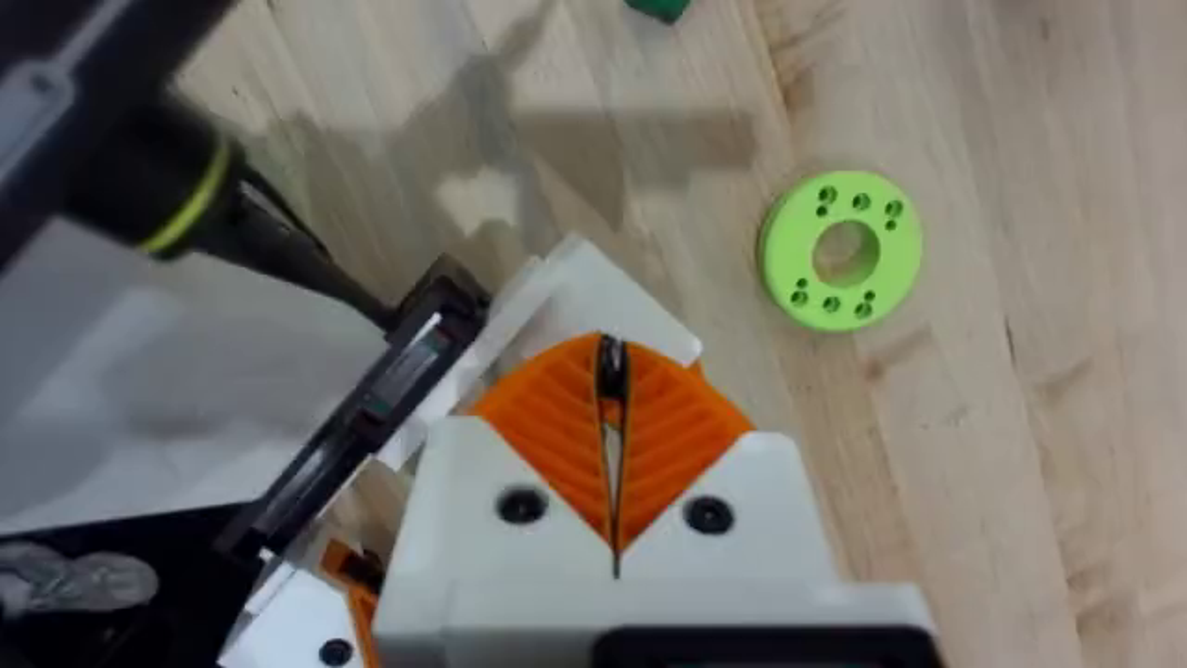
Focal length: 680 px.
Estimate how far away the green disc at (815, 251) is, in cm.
38.0
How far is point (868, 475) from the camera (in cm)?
43.0
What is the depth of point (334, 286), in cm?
19.3
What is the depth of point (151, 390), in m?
0.127
